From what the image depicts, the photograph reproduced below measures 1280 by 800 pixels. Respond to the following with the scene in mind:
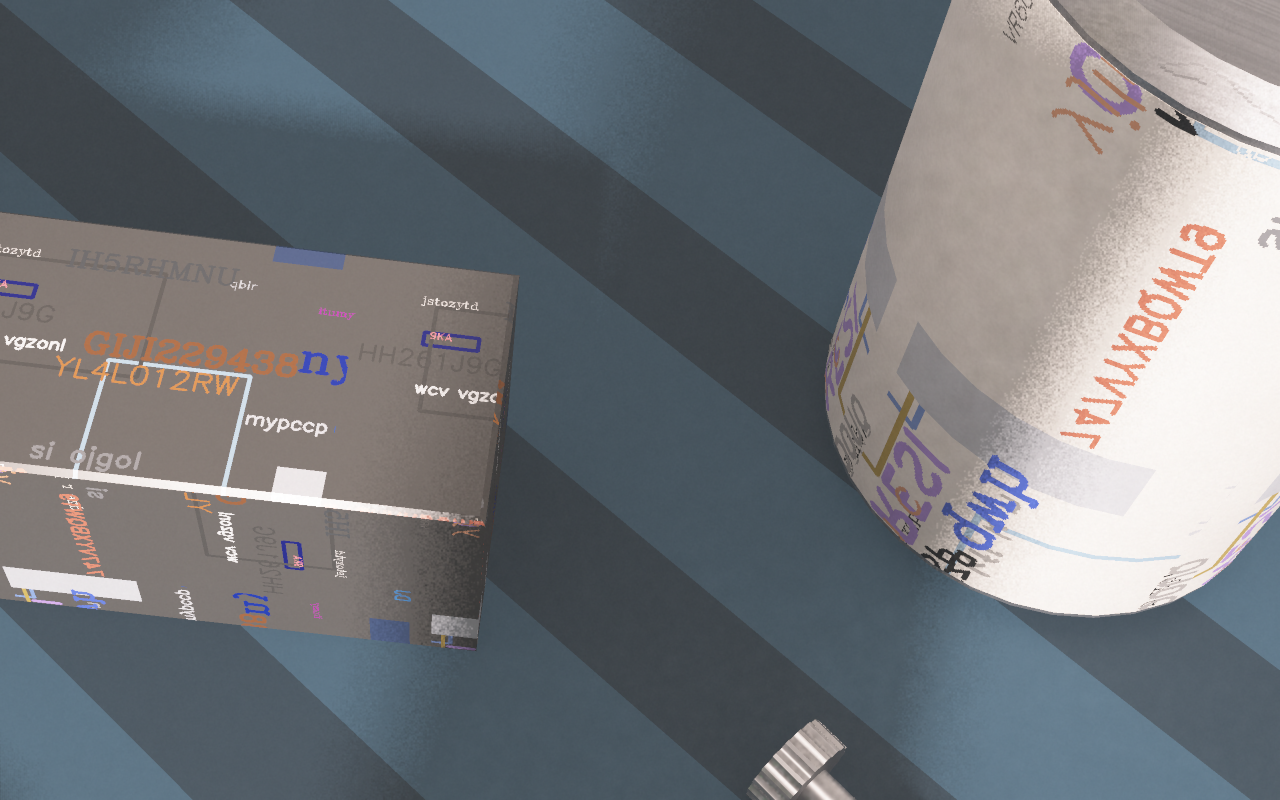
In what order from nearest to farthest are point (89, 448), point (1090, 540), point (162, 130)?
1. point (89, 448)
2. point (1090, 540)
3. point (162, 130)

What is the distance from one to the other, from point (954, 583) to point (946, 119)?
0.270 feet

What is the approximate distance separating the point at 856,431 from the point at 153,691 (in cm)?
11.0

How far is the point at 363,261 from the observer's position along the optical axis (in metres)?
0.233

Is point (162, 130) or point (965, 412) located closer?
point (965, 412)

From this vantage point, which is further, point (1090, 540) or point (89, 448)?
point (1090, 540)

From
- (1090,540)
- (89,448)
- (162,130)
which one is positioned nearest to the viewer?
(89,448)

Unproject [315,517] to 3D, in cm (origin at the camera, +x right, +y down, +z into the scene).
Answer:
(-4.1, 1.5, 21.5)

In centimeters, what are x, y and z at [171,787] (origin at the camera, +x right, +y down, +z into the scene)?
(-6.4, 5.3, 23.0)

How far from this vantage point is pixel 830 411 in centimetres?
26.8

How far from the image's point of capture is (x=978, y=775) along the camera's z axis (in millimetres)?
244

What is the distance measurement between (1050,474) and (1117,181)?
0.054m

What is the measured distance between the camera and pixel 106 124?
29.3cm

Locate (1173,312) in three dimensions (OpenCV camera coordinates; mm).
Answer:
(62, -10, 194)

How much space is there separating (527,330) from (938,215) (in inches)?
3.36

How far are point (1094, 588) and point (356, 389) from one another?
4.38 inches

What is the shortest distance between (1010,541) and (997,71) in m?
0.076

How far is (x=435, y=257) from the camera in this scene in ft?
0.934

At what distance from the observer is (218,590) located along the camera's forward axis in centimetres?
23.4

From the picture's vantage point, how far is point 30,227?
230mm

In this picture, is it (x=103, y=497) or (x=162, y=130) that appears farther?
(x=162, y=130)

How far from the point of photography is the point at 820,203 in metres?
0.301

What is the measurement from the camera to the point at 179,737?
0.234 metres
